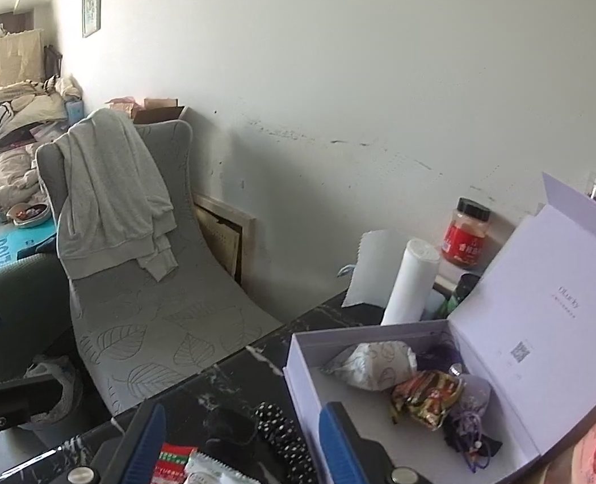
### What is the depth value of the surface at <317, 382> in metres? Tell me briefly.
The distance from the camera to the surface at <317, 382> is 0.38 meters.

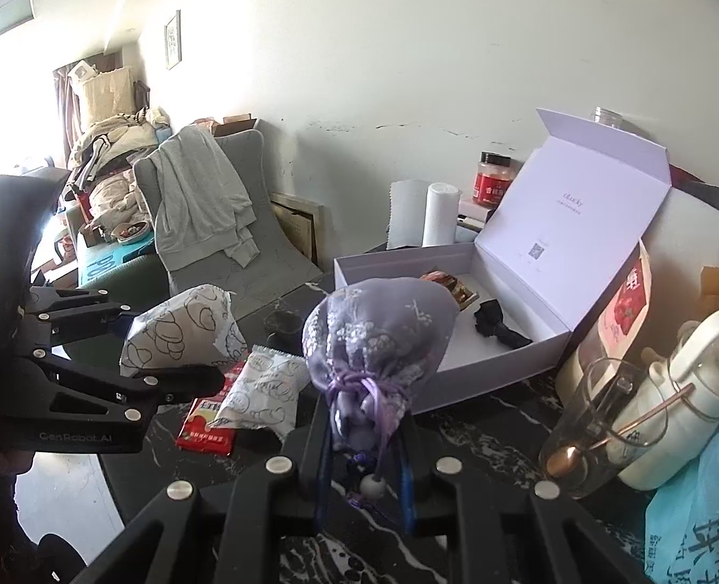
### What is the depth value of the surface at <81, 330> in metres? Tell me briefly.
The distance from the camera to the surface at <81, 330> is 0.15 meters.

